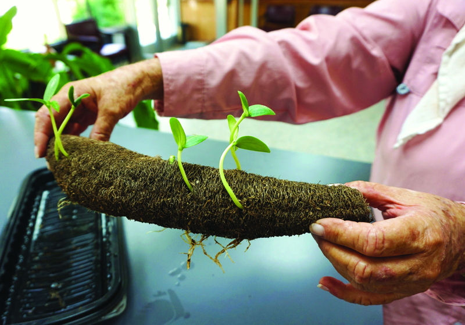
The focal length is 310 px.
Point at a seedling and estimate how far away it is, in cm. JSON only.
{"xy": [243, 140], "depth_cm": 21.4}
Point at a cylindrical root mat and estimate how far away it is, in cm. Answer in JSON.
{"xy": [207, 198], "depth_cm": 23.3}
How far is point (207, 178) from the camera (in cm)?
23.9
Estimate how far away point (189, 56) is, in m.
0.342
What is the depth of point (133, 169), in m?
0.245
